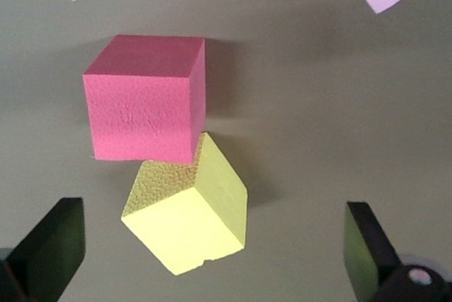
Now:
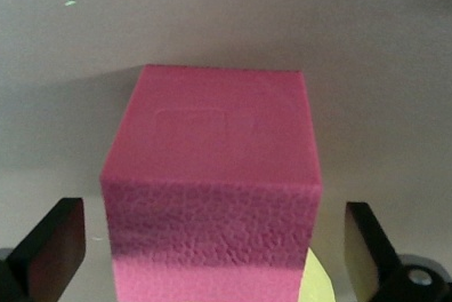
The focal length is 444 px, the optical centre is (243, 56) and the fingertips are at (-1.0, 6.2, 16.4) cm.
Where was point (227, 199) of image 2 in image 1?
[145, 86]
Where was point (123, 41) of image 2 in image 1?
[103, 21]
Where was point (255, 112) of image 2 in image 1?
[169, 53]
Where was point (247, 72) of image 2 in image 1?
[171, 37]
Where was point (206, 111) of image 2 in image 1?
[145, 53]
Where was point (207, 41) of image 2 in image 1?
[149, 20]
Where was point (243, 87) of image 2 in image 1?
[168, 44]
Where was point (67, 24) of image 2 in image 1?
[72, 12]
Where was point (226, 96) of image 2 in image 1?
[157, 47]
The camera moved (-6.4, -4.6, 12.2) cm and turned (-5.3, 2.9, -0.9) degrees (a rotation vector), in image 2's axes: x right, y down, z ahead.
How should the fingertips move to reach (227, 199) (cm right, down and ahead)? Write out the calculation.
Same point in image 1: (145, 86)
Lens distortion: small
With the camera's turn undone = (145, 86) rotated by (5.3, -2.9, 0.9) degrees = (121, 43)
Parallax in y = 43 - 199 = -156 px
Pixels from centre = 43 - 56 = -13 px
Depth = (focal length * move down - pixels from centre * move ahead) / parallax = (444 * (-4.6) - (-13) * 12.2) / (-156) = (-2042.4 - (-158.6)) / (-156) = -1883.8 / (-156) = 12.1 cm
Right of the camera = (x - centre x) * depth / focal length = (227 - 243) * 12.1 / 444 = -0.4 cm
Down from the camera = (y - centre y) * depth / focal length = (199 - 56) * 12.1 / 444 = 3.9 cm
Offset = (right, down, depth) - fingertips = (-0.4, 3.9, 12.1) - (-1.0, 6.2, 16.4) = (0.6, -2.3, -4.3) cm
Would the fingertips close on that exact spot? no
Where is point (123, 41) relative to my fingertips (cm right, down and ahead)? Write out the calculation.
Same point in image 1: (103, 21)
Lens distortion: small
With the camera's turn undone = (103, 21) rotated by (5.3, -2.9, 0.9) degrees = (77, -24)
Parallax in y = -24 - 41 = -65 px
Pixels from centre = -24 - 56 = -80 px
Depth = (focal length * move down - pixels from centre * move ahead) / parallax = (444 * (-4.6) - (-80) * 12.2) / (-65) = (-2042.4 - (-976)) / (-65) = -1066.4 / (-65) = 16.4 cm
Right of the camera = (x - centre x) * depth / focal length = (123 - 243) * 16.4 / 444 = -4.4 cm
Down from the camera = (y - centre y) * depth / focal length = (41 - 56) * 16.4 / 444 = -0.6 cm
Offset = (right, down, depth) - fingertips = (-4.4, -0.6, 16.4) - (-1.0, 6.2, 16.4) = (-3.4, -6.8, 0.0) cm
Would the fingertips close on that exact spot? no
